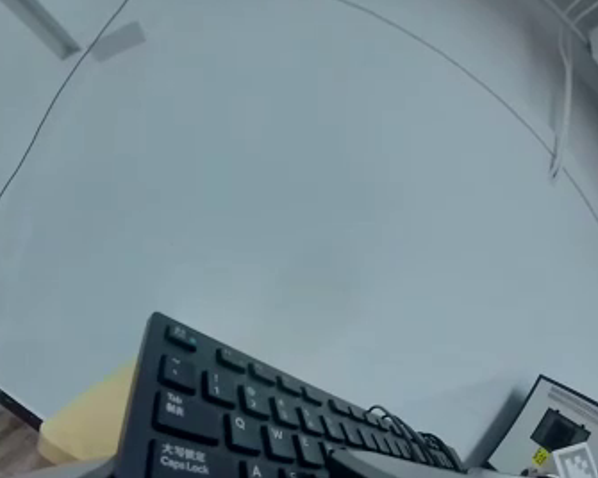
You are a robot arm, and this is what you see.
**Find the distance between the keyboard located at column 232, row 441 and the camera. Report lengths in centimeters. No need to be exact.**
8 centimeters

**Compute the depth of point column 423, row 298 in camera coordinates. Report lengths in centimeters. No need to be exact.**
89 centimeters

**Say the depth of point column 188, row 250. Report lengths in centimeters. No need to be exact.**
76 centimeters

**Estimate the distance between the camera and point column 472, row 193. Report lengths in centimeters. No need to be exact.**
98 centimeters

